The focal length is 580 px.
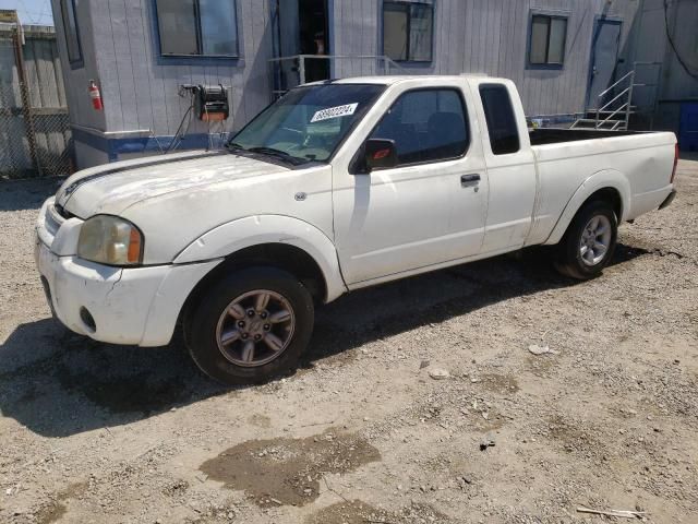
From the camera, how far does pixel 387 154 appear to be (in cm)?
365

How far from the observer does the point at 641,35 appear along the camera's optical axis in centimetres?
1767

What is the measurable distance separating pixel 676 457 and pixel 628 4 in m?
16.1

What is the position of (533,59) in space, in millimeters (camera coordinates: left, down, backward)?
(-4147, -4539, -12930)

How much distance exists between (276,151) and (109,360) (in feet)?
6.08

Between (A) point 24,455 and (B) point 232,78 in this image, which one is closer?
(A) point 24,455

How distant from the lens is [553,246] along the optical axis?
17.5ft

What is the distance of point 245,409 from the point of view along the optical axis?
3.38 meters

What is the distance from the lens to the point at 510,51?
40.9ft

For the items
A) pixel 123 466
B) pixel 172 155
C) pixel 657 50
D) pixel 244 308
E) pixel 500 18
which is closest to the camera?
pixel 123 466

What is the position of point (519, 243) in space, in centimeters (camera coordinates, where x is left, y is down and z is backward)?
(-143, -15, -481)

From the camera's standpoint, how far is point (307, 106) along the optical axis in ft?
14.3

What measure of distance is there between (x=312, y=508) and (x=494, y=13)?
1166 cm

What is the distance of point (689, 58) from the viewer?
16.7 m

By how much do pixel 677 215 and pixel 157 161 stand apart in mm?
7011

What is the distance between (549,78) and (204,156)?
1112 cm

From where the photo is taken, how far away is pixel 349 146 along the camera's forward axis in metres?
3.73

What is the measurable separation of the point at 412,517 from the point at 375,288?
2909 mm

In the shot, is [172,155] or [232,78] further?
[232,78]

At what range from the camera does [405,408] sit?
133 inches

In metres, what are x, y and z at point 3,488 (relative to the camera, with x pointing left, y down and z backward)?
(1.63, 1.07, -2.71)

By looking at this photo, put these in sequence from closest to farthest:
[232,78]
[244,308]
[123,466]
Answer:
[123,466] < [244,308] < [232,78]

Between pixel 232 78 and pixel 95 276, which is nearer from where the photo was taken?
pixel 95 276
